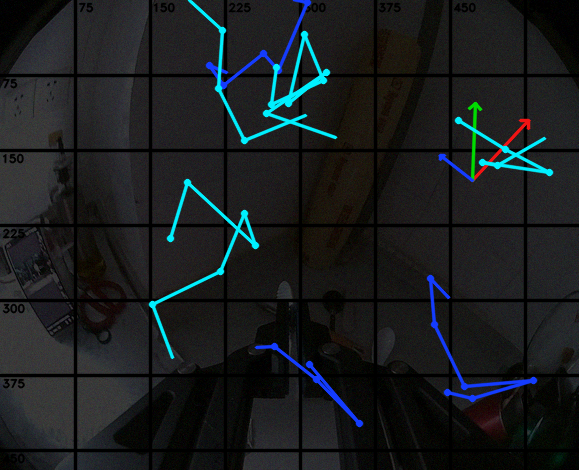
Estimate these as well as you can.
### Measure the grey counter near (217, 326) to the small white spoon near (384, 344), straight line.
25.0 cm.

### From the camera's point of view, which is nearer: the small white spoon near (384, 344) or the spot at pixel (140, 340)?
The spot at pixel (140, 340).

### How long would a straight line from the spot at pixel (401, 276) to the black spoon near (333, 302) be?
21.3 cm.

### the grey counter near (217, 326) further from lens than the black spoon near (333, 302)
Nope.

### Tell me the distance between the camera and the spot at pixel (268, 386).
6.1 cm.

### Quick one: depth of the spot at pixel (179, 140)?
15.9 cm.

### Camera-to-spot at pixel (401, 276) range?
47.0 cm.

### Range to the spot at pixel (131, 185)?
14.5 cm.

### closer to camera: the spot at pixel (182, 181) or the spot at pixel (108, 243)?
The spot at pixel (182, 181).

